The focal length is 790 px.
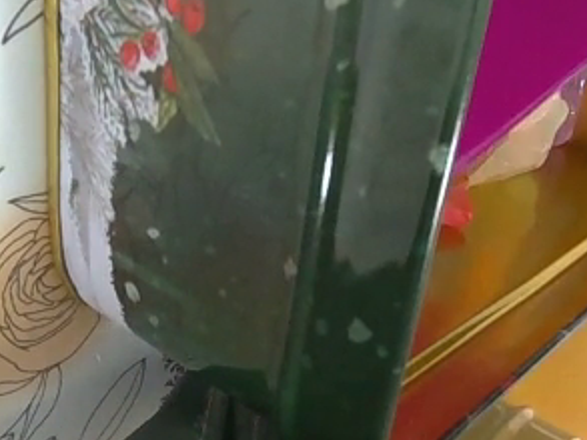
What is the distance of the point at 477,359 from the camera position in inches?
5.36

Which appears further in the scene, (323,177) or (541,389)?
(541,389)

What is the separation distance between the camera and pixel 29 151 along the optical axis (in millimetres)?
100

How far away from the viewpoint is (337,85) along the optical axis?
72mm

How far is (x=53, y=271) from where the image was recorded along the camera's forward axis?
11.0 centimetres

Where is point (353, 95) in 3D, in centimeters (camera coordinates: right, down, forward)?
(0.5, -1.1, 7.1)

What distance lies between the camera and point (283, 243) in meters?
0.08

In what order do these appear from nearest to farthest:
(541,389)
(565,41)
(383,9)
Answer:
(383,9)
(565,41)
(541,389)

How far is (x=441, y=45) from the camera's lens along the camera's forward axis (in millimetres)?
67

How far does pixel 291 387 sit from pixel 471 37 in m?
0.04

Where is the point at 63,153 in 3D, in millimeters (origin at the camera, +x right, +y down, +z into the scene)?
(-30, -9, 101)

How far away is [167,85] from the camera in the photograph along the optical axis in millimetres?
84

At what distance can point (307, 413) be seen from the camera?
0.289 ft

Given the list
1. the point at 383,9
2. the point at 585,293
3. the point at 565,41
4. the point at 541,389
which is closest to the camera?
the point at 383,9

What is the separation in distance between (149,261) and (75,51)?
26 mm

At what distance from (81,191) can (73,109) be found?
11mm

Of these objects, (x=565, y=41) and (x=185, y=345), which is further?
(x=565, y=41)

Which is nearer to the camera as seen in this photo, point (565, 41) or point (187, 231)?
point (187, 231)

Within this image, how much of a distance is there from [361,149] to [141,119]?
0.093ft

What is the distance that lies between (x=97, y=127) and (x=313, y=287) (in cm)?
3.4

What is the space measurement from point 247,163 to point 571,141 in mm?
169

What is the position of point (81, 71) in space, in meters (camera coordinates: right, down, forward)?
(-0.025, -0.018, 0.092)

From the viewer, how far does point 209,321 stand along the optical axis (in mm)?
92
